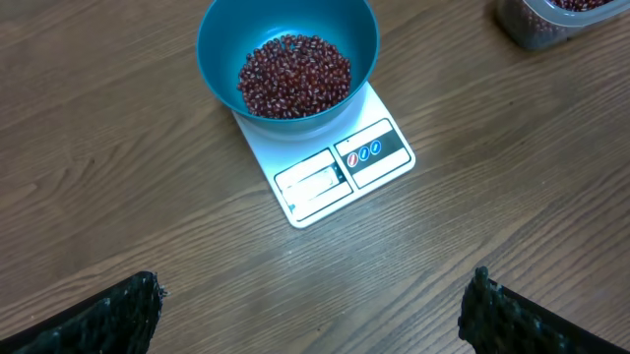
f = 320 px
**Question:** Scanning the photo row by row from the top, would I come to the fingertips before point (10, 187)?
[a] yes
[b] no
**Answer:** b

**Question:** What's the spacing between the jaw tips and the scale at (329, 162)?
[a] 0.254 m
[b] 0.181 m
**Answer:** a

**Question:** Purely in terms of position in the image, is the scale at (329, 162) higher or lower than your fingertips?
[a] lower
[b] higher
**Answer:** b

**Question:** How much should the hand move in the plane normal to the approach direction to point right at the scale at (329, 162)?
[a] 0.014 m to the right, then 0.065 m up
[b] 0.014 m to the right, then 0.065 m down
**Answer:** b

